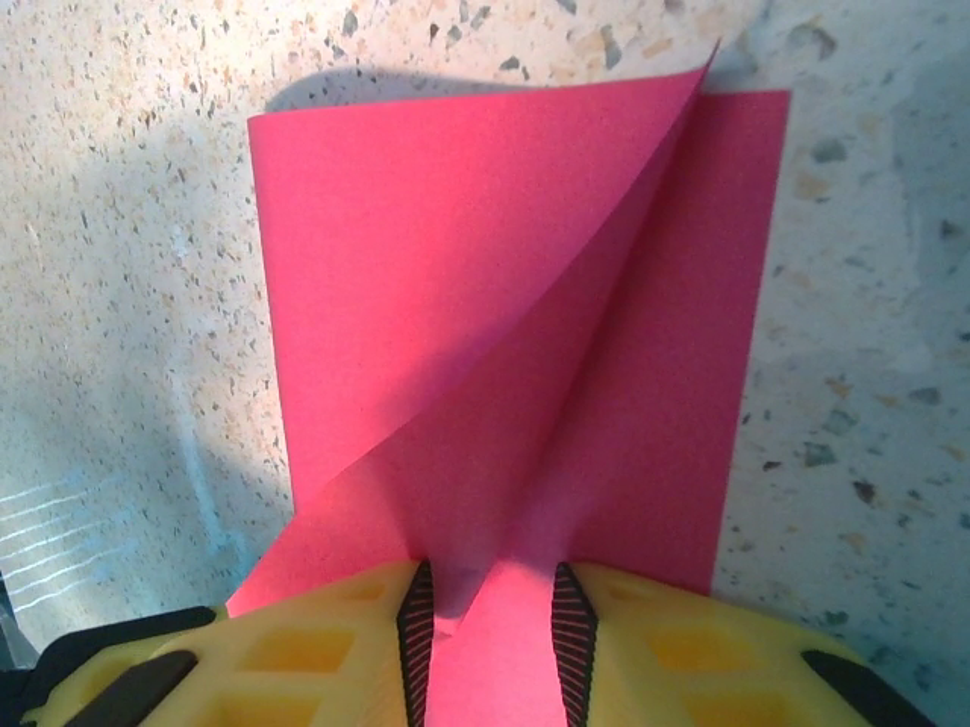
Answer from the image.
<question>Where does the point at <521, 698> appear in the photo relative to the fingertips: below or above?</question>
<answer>below</answer>
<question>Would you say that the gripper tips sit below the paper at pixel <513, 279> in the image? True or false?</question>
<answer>true</answer>
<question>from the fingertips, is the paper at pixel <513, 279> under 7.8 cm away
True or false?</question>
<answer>true</answer>
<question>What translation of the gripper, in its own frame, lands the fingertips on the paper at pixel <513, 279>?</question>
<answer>right 0.2 cm, up 4.6 cm and forward 1.3 cm</answer>
